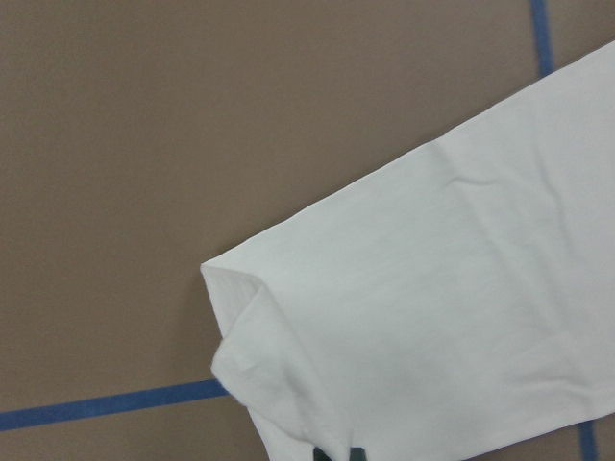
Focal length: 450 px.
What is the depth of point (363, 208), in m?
0.258
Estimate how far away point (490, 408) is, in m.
0.258
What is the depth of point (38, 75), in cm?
25.0
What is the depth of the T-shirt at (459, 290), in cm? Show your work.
Actual size ≈ 18.0 cm
Edges: (390, 163), (537, 434)
Size in the image = √((537 - 390)² + (434 - 163)²) = 308 px
Distance from the camera = focal length × actual size / size in the image = 450 × 18.0 / 308 = 26.3 cm
